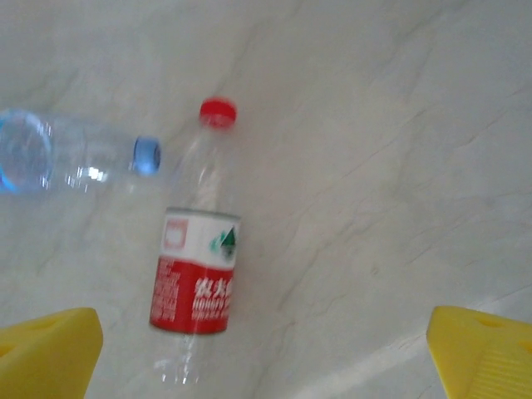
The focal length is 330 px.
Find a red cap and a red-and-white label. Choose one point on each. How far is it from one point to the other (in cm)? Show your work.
Red cap: pixel (219, 110), depth ≈ 27.7 cm
Red-and-white label: pixel (191, 301), depth ≈ 23.7 cm
Offset across the image ≈ 15.1 cm
Depth offset = 27.7 − 23.7 = 4.0 cm
Total distance = √(offset across the image² + depth offset²) = √(15.1² + 4.0²) = 15.6 cm
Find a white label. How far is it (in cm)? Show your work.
Position in the image: (200, 237)
Edge pixels: (163, 233), (237, 244)
Size in pixels = √((237 − 163)² + (244 − 233)²) = 75 px
Actual size ≈ 5.8 cm
Depth = focal length × actual size / size in pixels = 330 × 5.8 / 75 = 25.5 cm
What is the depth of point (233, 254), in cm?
26.2
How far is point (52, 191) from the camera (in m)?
0.317
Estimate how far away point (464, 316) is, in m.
0.080
